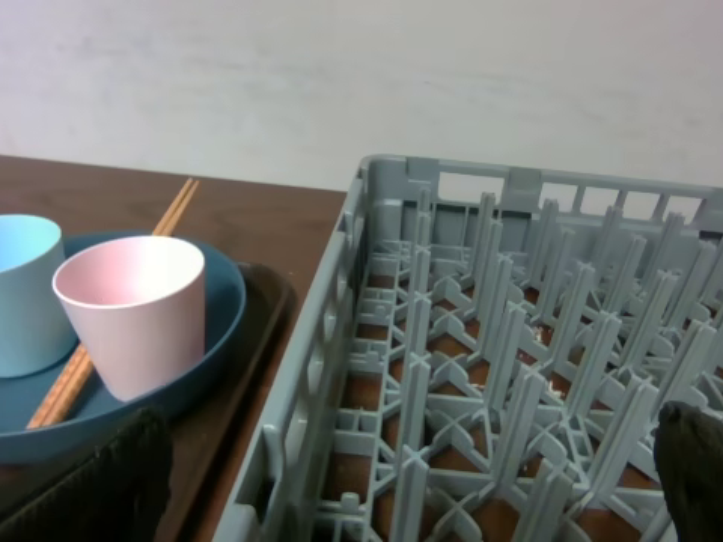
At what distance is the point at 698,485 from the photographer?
0.236 ft

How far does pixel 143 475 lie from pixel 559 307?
38.2cm

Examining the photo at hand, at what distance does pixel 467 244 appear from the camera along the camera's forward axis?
45.2 cm

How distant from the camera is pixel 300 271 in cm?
45.5

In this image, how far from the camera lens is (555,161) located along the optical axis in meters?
0.545

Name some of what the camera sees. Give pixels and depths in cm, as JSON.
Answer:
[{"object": "pink cup", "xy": [133, 307], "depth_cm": 25.4}, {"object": "plate", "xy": [196, 369], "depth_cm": 28.6}, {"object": "rack", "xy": [558, 362], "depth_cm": 34.1}]

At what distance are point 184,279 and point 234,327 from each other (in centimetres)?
4.2

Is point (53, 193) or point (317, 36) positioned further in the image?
point (53, 193)

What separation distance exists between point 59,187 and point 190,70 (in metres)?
0.204

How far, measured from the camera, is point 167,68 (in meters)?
0.568

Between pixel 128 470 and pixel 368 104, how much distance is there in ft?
1.691

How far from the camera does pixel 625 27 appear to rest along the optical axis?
46.5cm

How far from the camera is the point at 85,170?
2.076ft

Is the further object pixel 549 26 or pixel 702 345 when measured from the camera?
pixel 549 26

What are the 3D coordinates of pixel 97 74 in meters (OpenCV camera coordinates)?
(-0.303, -0.227, 0.586)

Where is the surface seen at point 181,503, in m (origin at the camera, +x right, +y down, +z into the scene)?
(-0.092, 0.120, 0.259)

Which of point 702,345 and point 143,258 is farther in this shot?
point 143,258

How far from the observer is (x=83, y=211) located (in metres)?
0.540
